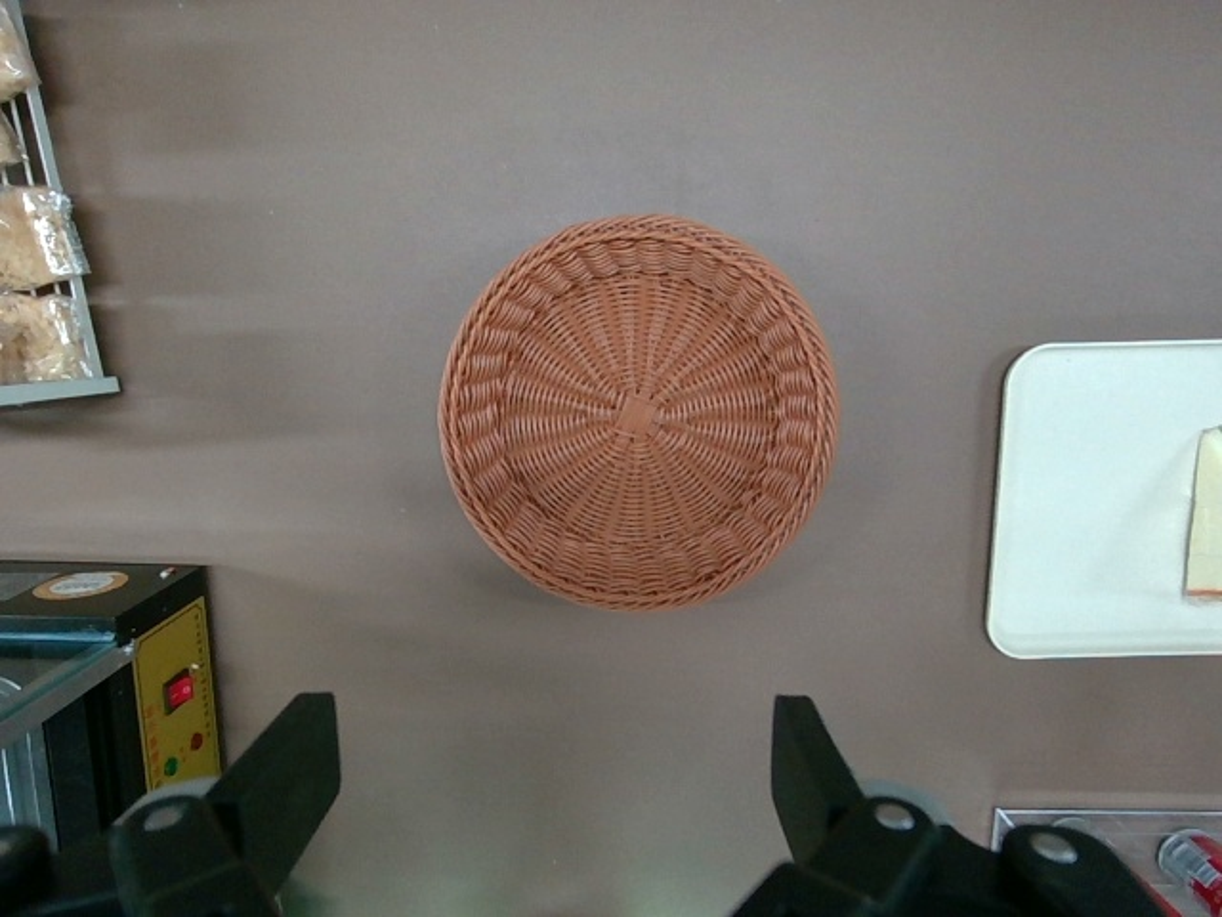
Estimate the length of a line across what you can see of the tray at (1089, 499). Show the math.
True span ≈ 26.7 cm
Edges: (1103, 342), (1103, 656)
Span in pixels = 656 - 342 = 314 px
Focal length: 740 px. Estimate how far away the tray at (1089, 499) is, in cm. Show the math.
Depth = focal length · true span / span in pixels = 740 · 26.7 / 314 = 62.9 cm
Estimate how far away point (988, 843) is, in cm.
67.1
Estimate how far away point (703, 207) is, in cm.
56.8
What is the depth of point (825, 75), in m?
0.550
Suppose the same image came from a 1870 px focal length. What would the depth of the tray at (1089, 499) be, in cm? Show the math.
Depth = focal length · true span / span in pixels = 1870 · 26.7 / 314 = 159.0 cm
